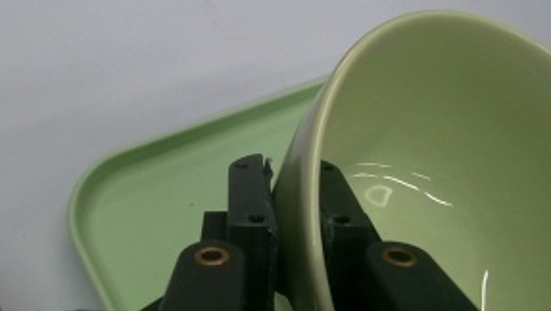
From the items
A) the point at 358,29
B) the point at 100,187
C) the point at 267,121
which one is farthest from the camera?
the point at 358,29

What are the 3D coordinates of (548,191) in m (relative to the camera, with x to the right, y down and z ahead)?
(0.081, 0.011, 0.131)

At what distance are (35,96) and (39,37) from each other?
42 mm

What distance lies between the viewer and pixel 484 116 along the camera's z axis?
130mm

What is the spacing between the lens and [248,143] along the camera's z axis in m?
0.226

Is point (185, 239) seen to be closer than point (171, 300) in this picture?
No

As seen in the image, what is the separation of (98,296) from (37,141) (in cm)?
8.0

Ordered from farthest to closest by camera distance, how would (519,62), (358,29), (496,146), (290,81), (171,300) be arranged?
1. (358,29)
2. (290,81)
3. (496,146)
4. (519,62)
5. (171,300)

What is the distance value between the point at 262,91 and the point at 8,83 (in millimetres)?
137

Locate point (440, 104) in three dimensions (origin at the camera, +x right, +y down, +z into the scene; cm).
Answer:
(4.9, -1.5, 12.9)

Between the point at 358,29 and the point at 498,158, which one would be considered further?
the point at 358,29

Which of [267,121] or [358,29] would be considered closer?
[267,121]

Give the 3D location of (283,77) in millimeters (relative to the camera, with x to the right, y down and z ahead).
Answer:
(4, -49, 267)

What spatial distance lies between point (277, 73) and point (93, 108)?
0.380ft

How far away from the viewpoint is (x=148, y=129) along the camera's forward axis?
20.9 centimetres

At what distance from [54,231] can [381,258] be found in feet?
0.484

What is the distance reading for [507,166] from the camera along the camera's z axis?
0.136 meters

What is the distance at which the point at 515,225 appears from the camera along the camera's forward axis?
0.460 feet

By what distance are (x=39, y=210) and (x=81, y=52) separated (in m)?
0.096

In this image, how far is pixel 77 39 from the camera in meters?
0.224

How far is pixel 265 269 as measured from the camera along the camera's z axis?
7.3cm

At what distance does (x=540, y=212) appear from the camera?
134 mm

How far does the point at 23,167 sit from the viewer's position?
0.570 ft
